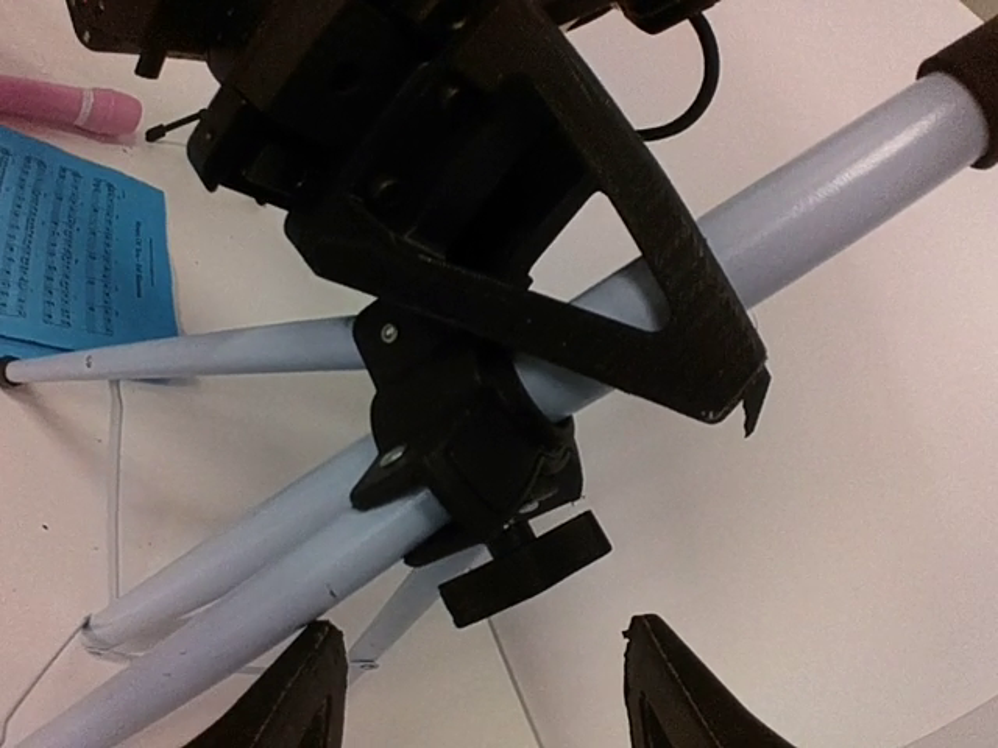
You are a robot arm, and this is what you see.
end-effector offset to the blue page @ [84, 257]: 12.3 inches left / 0.9 inches up / 11.1 inches forward
